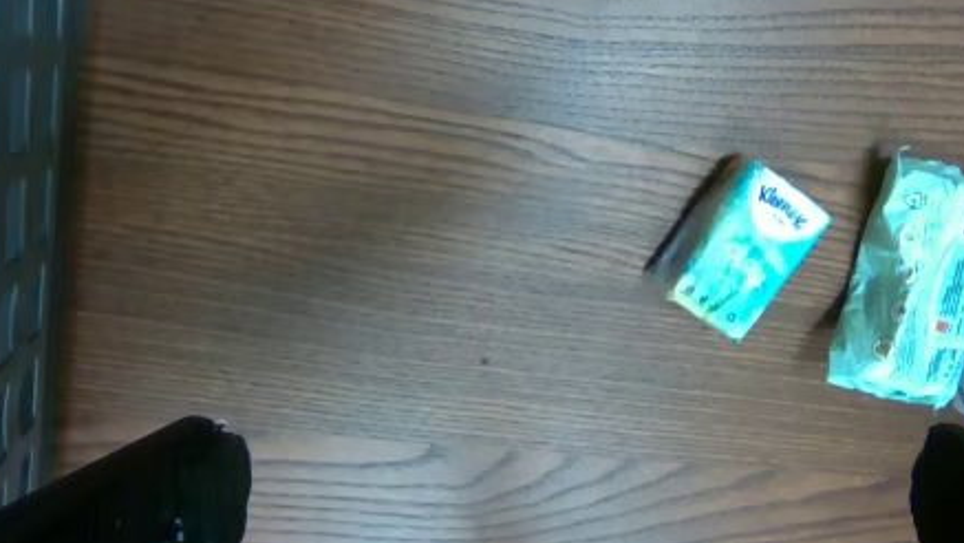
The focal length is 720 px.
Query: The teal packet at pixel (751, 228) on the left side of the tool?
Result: no
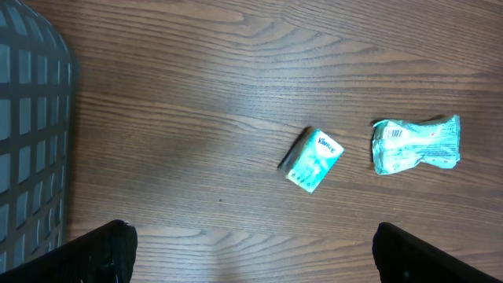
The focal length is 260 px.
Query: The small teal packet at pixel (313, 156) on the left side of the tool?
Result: no
